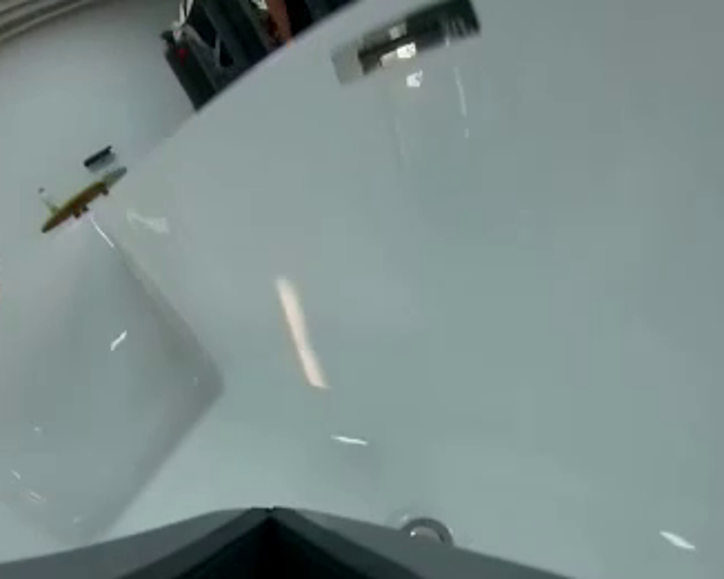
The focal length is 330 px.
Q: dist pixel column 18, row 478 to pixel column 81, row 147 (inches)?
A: I'd say 106.6 in.
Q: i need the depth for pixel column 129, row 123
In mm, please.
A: 2306 mm from the camera.
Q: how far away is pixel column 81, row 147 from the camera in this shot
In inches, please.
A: Close to 78.4 in.
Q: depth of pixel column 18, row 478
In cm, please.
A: 33.9 cm from the camera.
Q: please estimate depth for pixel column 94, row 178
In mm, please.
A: Roughly 2088 mm from the viewpoint.
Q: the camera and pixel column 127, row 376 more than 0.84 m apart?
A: no
